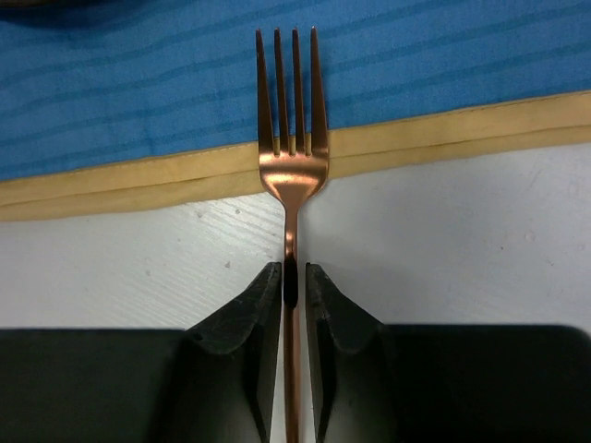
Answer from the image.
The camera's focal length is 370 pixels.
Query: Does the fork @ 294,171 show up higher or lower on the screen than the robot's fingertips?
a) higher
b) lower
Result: a
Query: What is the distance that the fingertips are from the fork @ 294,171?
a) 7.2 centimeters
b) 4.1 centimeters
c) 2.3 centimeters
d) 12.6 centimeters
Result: b
